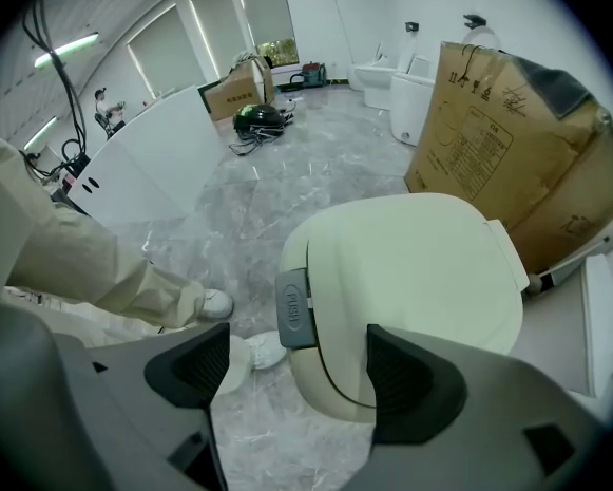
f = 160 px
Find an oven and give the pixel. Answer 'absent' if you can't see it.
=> absent
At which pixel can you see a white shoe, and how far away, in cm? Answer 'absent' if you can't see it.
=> (214, 304), 46.1 cm
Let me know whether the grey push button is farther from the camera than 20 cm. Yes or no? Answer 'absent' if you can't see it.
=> No
